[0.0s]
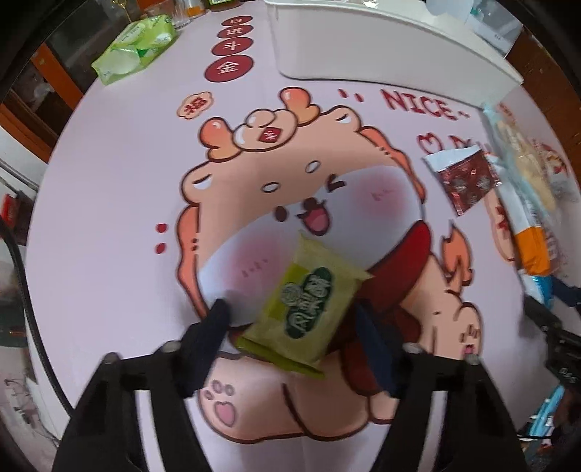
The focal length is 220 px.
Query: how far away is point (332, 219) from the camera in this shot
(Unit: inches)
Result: 5.3 inches.
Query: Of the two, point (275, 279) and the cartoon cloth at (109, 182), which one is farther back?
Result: The cartoon cloth at (109, 182).
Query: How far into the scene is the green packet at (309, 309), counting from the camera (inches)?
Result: 4.2 inches.
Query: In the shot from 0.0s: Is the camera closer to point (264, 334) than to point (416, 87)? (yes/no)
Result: Yes.
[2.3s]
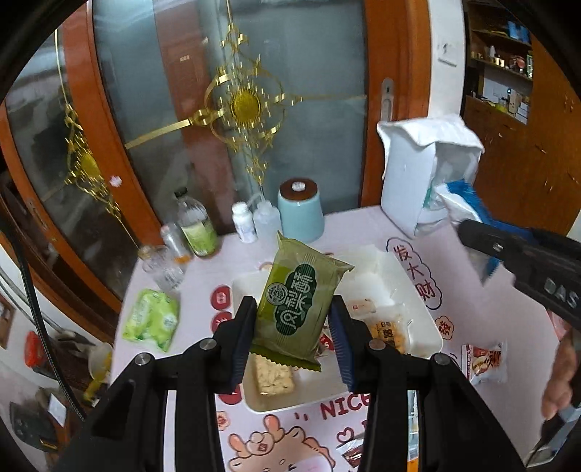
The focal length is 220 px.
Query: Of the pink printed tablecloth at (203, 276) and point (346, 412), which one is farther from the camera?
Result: The pink printed tablecloth at (203, 276).
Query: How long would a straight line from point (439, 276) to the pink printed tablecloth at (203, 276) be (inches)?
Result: 22.6 inches.
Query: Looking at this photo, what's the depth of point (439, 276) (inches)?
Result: 17.5 inches.
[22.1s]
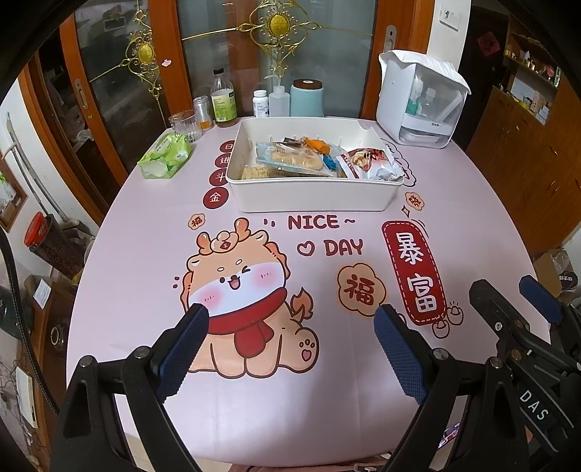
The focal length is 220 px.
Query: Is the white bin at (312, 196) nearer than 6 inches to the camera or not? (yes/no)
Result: No.
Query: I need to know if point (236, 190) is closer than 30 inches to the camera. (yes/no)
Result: Yes.
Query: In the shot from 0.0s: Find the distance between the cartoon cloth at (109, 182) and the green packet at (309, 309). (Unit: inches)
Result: 7.8 inches.
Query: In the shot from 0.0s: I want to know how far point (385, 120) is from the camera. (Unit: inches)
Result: 6.1 inches.
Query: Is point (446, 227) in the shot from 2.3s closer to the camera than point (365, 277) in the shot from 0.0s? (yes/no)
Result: No.
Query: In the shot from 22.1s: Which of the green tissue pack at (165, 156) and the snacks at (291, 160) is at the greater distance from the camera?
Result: The green tissue pack.
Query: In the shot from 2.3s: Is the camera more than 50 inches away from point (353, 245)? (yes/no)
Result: No.
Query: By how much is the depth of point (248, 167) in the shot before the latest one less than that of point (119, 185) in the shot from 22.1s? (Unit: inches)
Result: 14.1 inches.
